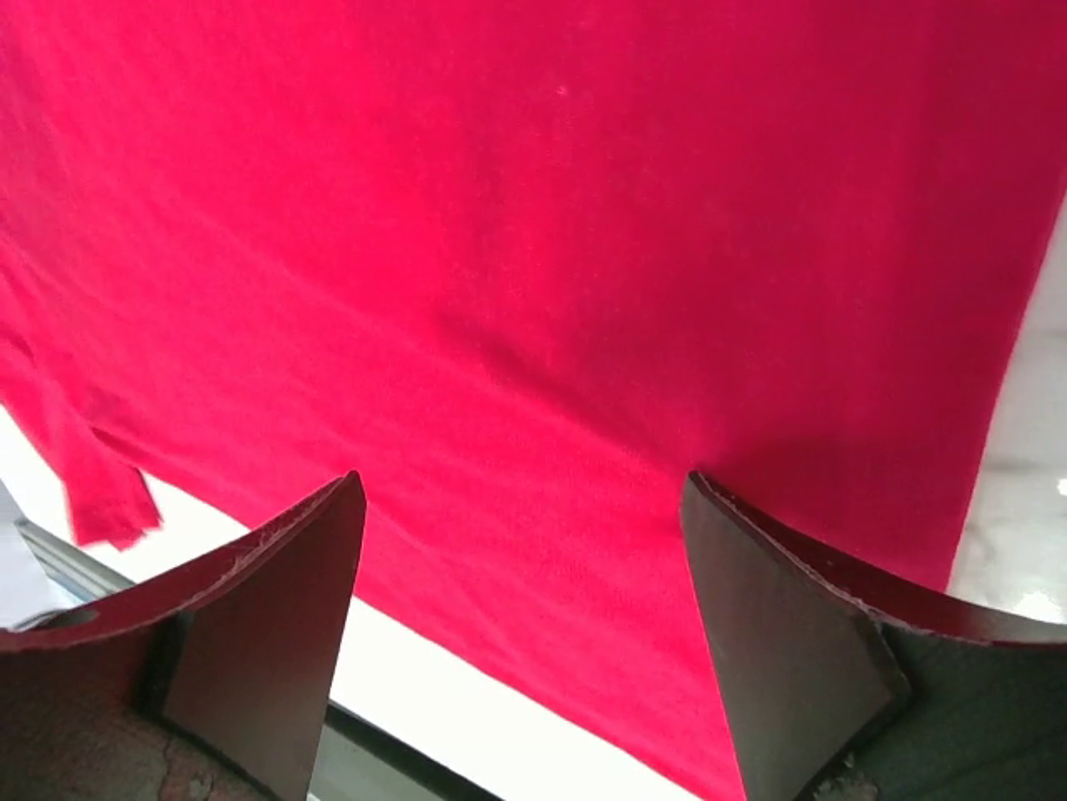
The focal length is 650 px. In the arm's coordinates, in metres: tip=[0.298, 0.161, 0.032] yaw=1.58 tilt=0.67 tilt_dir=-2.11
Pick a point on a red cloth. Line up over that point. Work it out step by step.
Red cloth: at (520, 262)
Going straight down, the gripper lands at: (572, 446)
Error right in the picture: about -0.015 m
Error up in the picture: about 0.046 m
Picture right, in the arm's axes = (cos(yaw), sin(yaw)) = (cos(1.58), sin(1.58)) = (-0.009, 1.000)
Picture up, in the arm's axes = (-sin(yaw), cos(yaw)) = (-1.000, -0.009)
Move = error right * picture right + error up * picture up = -0.015 * (-0.009, 1.000) + 0.046 * (-1.000, -0.009) = (-0.046, -0.015) m
Target = tip + move = (0.298, 0.161) + (-0.046, -0.015) = (0.252, 0.146) m
Length of the move = sqrt((-0.046)^2 + (-0.015)^2) = 0.048 m
Lined up before the move (within 0.02 m)? 0.048 >= 0.02, so no
